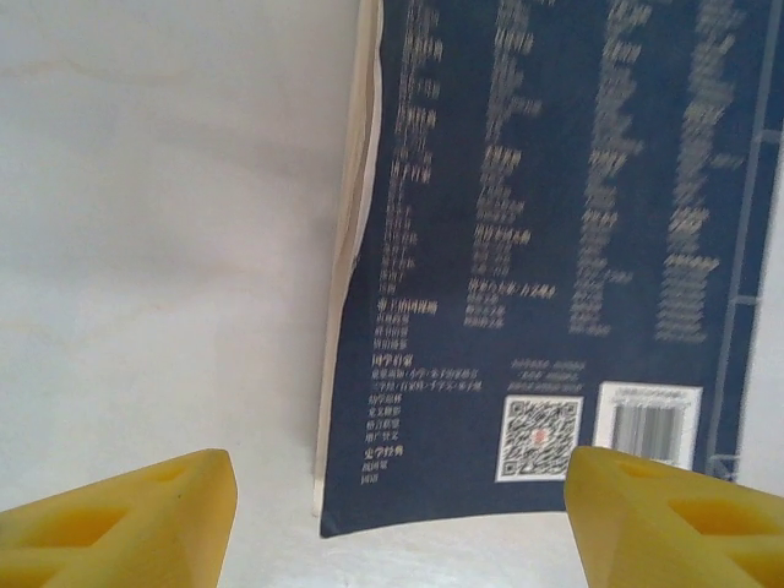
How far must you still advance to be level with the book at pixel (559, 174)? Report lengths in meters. Roughly 0.066 m.
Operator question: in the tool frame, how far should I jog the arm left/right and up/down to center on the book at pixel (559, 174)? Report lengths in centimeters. Move 4.4 cm to the right and 4.4 cm up.
